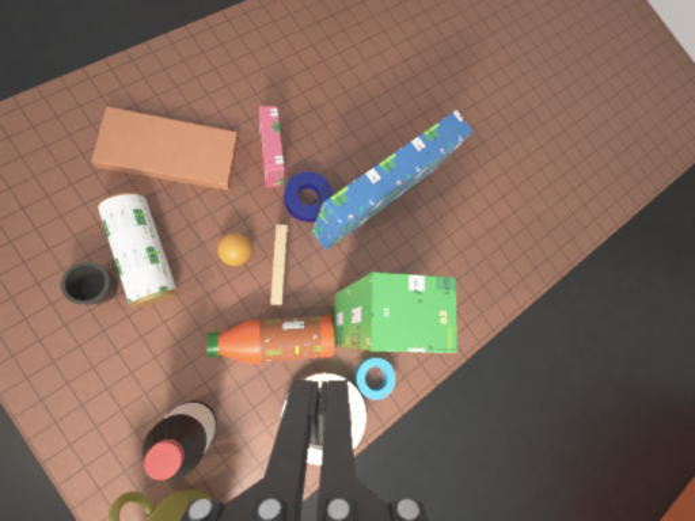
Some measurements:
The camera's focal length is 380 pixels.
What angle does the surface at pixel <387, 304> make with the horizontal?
about 0°
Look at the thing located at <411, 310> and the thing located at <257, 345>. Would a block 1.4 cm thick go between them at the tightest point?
no
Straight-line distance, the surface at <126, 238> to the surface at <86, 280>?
about 8.5 cm
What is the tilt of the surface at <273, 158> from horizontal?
about 0°
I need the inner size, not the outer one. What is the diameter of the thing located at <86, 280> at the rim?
about 4.1 cm
